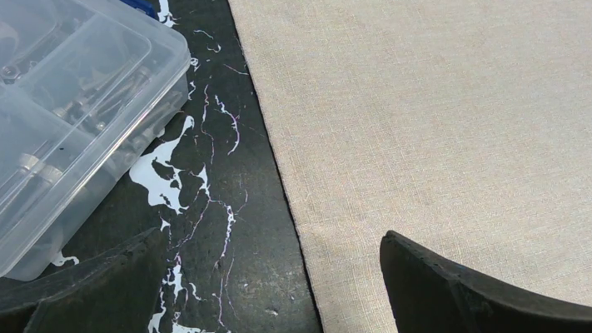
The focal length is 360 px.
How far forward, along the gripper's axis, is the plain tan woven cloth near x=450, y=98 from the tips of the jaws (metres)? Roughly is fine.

0.12 metres

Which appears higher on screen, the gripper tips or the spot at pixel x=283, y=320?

the gripper tips

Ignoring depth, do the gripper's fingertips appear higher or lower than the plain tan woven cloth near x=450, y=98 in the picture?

lower

